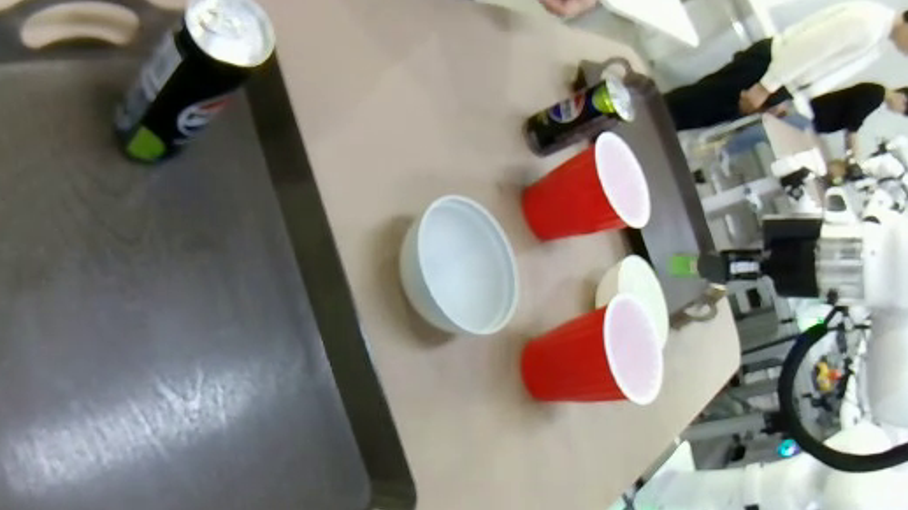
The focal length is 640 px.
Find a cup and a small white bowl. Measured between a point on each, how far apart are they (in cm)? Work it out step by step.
Cup: pixel (596, 190), depth ≈ 56.7 cm
Small white bowl: pixel (455, 264), depth ≈ 55.5 cm
Difference across the image ≈ 15.0 cm
Depth difference = 56.7 - 55.5 = 1.2 cm
Straight-line distance = sqrt(difference across the image^2 + depth difference^2) = sqrt(15.0^2 + 1.2^2) = 15.0 cm
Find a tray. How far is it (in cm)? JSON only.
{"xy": [150, 396], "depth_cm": 36.1}
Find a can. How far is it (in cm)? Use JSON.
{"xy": [190, 80], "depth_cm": 30.9}
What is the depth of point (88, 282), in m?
0.345
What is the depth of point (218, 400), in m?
0.395
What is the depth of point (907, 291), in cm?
50.2
